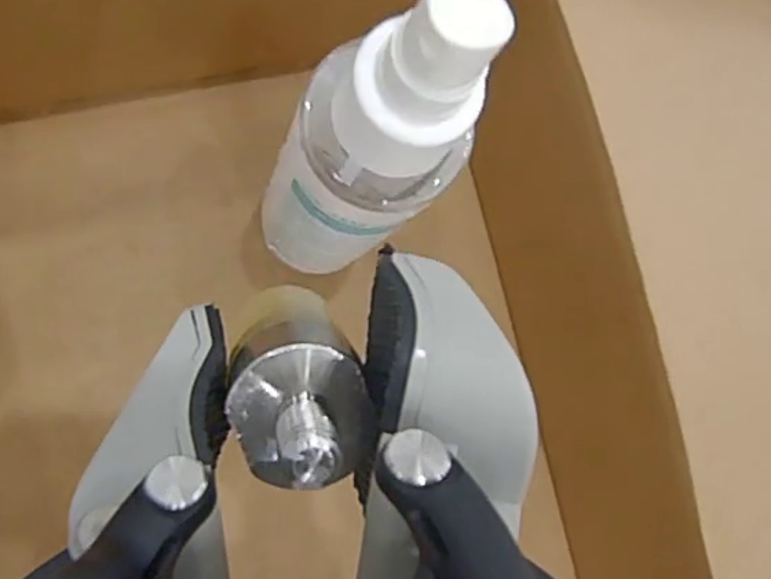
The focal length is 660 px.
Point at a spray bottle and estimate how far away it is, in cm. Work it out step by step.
Location: (379, 144)
Opposite edges: (323, 59), (448, 184)
Span in the image = √((448 − 323)² + (184 − 59)²) = 177 px
Physical span ≈ 3.7 cm
Depth = focal length × physical span / span in the image = 660 × 3.7 / 177 = 13.8 cm
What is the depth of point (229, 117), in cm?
23.4
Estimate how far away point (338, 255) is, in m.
0.195
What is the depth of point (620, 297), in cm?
19.1
